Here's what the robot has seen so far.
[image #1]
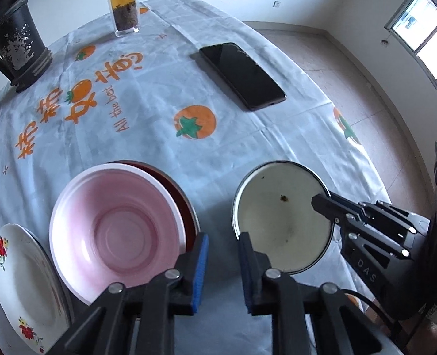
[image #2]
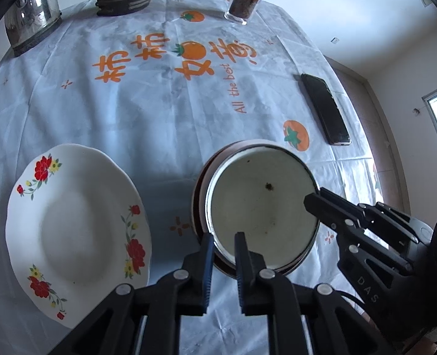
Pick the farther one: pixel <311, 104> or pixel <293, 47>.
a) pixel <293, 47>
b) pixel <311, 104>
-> a) pixel <293, 47>
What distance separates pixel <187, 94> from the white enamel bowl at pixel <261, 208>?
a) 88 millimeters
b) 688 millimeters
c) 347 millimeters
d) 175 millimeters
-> d) 175 millimeters
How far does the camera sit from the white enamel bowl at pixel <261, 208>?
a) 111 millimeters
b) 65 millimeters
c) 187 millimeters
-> c) 187 millimeters
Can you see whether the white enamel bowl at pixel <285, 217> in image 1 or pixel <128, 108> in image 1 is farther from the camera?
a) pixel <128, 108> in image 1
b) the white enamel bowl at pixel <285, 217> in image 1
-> a) pixel <128, 108> in image 1
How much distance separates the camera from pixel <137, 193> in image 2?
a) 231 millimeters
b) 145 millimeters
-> b) 145 millimeters
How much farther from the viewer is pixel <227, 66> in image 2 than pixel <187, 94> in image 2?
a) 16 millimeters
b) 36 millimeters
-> b) 36 millimeters
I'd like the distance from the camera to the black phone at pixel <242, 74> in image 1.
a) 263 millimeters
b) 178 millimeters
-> a) 263 millimeters
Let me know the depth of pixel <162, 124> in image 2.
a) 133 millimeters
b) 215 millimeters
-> b) 215 millimeters
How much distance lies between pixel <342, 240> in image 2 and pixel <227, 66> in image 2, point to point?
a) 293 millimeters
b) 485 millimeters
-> a) 293 millimeters
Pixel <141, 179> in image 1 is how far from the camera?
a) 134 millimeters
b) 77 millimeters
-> a) 134 millimeters
